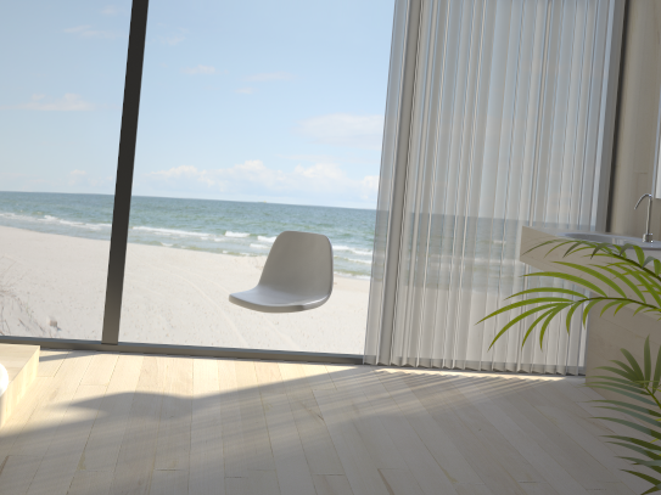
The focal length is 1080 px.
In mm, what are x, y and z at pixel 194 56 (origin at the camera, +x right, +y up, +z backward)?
(-1949, 2728, -15317)

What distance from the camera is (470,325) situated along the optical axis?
18.0 feet

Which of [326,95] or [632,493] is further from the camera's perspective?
[326,95]

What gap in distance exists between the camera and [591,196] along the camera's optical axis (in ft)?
17.8

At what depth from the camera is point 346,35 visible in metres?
15.4

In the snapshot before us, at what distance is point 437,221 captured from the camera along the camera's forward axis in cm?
537

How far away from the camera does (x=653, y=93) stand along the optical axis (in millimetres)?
5112

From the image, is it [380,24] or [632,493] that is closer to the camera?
[632,493]

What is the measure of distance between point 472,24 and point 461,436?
2.10 meters

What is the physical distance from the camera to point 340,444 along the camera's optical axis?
4.09 meters

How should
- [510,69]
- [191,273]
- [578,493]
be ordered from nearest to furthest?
1. [578,493]
2. [510,69]
3. [191,273]

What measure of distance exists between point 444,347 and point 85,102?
35.2 ft

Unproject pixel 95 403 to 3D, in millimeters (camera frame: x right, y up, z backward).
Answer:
(-925, -608, -4410)

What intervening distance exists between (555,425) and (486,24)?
2004mm

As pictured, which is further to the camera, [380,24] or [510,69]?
[380,24]

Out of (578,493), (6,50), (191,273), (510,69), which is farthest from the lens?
(191,273)

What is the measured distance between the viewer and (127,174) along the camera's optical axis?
5.28 meters

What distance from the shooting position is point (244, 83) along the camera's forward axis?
15442 millimetres

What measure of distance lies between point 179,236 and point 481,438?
458 inches

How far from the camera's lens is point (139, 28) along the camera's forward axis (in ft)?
17.1

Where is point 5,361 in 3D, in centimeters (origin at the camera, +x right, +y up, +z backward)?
(-129, -45, -444)

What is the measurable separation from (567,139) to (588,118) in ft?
0.52

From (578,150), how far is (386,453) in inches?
84.8
